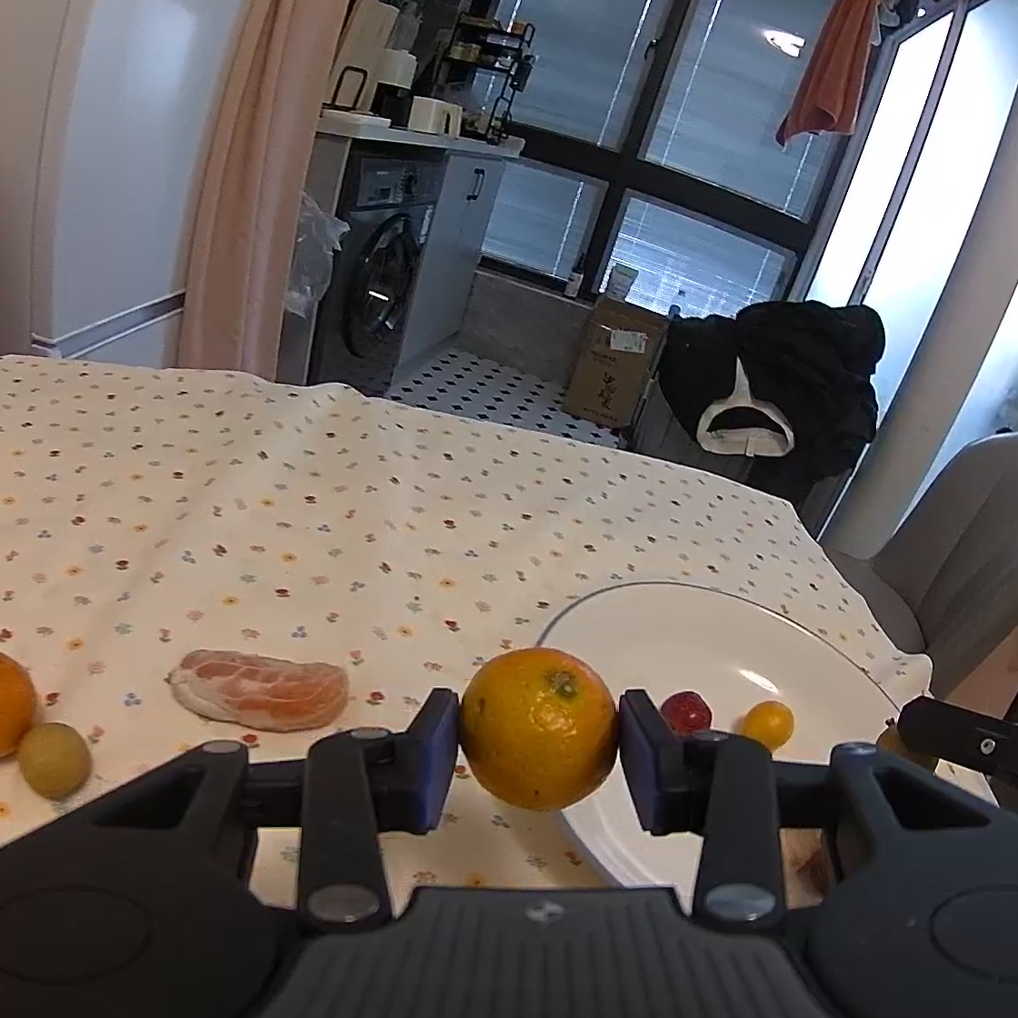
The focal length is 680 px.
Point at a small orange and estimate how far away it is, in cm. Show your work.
Position in the image: (536, 726)
Endpoints: (538, 648), (538, 809)
Span in the image = 809 - 648 = 161 px
Real span ≈ 3.4 cm
Depth = focal length * real span / span in the image = 680 * 3.4 / 161 = 14.4 cm
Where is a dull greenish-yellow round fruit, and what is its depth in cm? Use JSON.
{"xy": [51, 752], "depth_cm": 18.0}
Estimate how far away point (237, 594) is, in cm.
29.9
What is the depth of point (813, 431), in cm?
115.1
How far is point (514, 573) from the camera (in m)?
0.381
